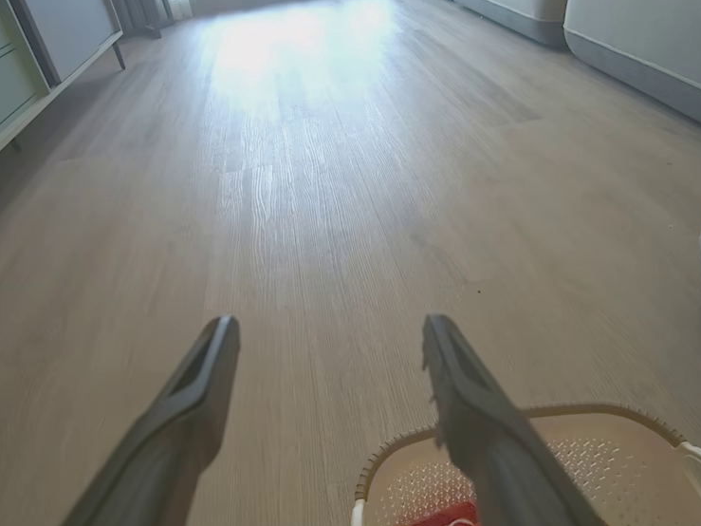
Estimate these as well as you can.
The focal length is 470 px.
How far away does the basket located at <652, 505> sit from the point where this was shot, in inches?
The camera sees the basket located at <652, 505> at a depth of 16.5 in.
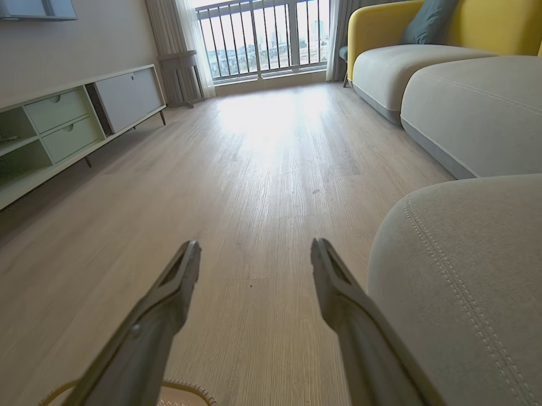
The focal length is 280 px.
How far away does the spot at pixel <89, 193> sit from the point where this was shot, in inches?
The camera sees the spot at pixel <89, 193> at a depth of 55.5 in.
